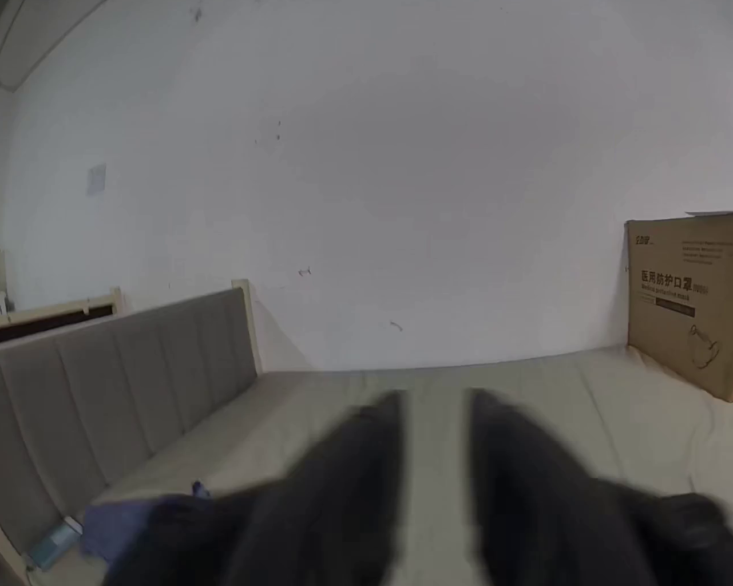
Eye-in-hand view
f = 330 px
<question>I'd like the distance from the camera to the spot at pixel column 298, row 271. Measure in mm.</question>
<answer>About 1236 mm.</answer>
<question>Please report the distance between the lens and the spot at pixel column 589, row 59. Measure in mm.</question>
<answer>About 843 mm.</answer>
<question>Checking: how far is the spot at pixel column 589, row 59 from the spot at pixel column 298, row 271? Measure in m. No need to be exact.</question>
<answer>About 1.45 m.</answer>
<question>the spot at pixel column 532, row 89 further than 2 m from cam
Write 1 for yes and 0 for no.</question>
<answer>0</answer>
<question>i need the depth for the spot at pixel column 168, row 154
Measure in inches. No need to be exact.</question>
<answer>About 51 in.</answer>
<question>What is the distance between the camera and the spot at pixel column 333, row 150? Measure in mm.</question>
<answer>About 1136 mm.</answer>
